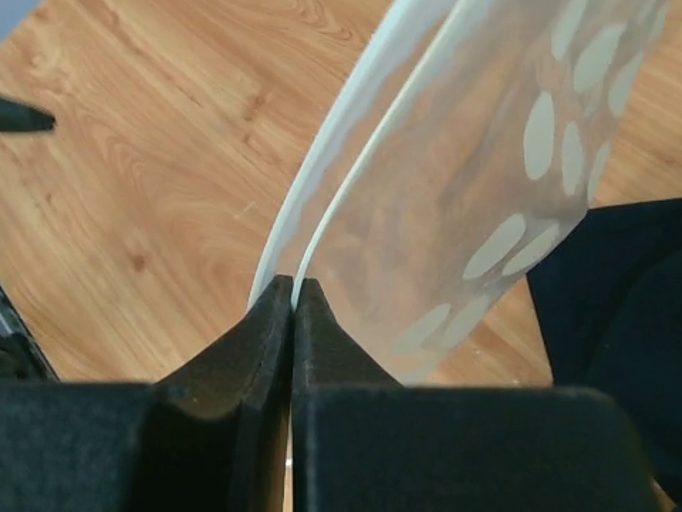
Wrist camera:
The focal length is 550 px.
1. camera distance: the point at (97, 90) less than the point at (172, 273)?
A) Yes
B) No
B)
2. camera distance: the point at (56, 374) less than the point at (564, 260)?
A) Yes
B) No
B)
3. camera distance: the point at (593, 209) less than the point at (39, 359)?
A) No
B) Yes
B)
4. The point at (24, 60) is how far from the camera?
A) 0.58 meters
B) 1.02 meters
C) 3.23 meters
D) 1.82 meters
A)
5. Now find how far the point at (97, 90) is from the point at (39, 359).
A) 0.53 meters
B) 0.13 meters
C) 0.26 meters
C)
